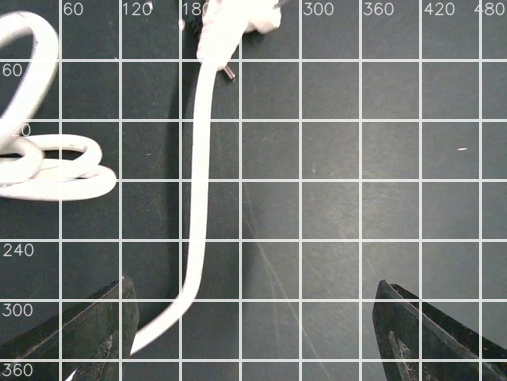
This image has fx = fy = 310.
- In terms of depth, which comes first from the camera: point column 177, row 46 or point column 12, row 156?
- Going with point column 12, row 156.
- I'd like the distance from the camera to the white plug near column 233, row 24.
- I'd estimate 5.4 inches.
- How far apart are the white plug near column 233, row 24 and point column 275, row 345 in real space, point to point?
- Straight line: 6.1 inches.
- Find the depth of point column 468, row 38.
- 6.7 inches, roughly.
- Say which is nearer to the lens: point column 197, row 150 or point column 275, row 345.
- Point column 197, row 150 is the nearer one.
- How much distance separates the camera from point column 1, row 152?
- It's roughly 5.0 inches from the lens.
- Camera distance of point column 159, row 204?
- Estimated at 6.0 inches.
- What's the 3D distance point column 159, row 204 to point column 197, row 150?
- About 1.7 inches, straight-line.
